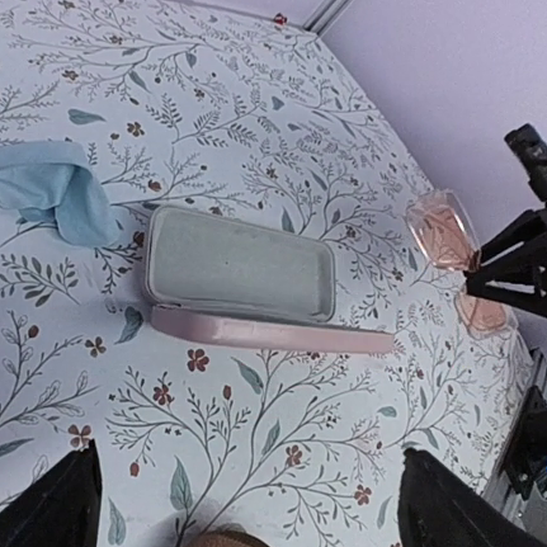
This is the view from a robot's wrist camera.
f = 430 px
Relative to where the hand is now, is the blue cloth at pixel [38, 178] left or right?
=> left
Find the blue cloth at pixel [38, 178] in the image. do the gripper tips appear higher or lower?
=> lower
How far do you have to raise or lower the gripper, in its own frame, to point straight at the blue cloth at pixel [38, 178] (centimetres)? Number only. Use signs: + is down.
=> -2.4
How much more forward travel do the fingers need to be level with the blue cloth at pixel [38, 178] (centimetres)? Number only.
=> 19.0
